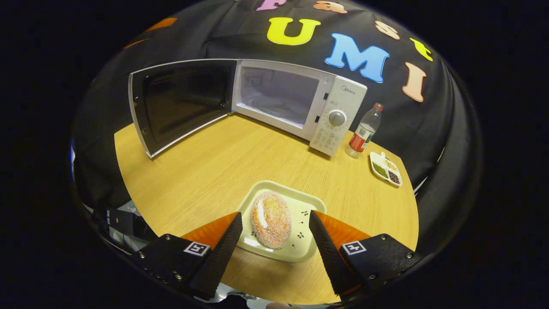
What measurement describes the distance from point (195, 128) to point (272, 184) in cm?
27.9

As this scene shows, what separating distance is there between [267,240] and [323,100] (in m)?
0.359

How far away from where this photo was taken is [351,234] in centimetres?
8.4

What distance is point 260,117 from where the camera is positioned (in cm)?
43.5

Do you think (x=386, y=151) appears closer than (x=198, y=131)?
No

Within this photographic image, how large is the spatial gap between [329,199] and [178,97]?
1.424 feet

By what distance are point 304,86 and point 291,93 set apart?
56mm

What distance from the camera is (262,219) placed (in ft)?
0.599

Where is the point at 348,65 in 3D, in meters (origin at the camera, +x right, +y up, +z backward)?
(0.391, 0.555, -0.492)

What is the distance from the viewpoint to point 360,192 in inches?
11.58

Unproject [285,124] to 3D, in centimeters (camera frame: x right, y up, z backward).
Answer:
(3.1, 11.4, -41.1)

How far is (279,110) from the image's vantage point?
42.9cm

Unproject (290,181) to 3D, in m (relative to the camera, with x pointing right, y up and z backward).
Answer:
(0.032, -0.059, -0.288)

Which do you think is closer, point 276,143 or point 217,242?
point 217,242

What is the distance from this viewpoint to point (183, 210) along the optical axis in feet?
0.591

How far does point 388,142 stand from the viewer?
0.595 meters

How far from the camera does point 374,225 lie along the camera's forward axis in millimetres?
214

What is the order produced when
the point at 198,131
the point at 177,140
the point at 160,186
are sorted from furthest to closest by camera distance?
the point at 198,131 → the point at 177,140 → the point at 160,186

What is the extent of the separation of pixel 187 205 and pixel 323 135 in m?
0.354

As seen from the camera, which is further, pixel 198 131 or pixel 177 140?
pixel 198 131

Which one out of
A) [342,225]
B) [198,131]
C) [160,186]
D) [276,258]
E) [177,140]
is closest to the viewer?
[342,225]

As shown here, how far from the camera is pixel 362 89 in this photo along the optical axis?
0.221 m

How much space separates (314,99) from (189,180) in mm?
365
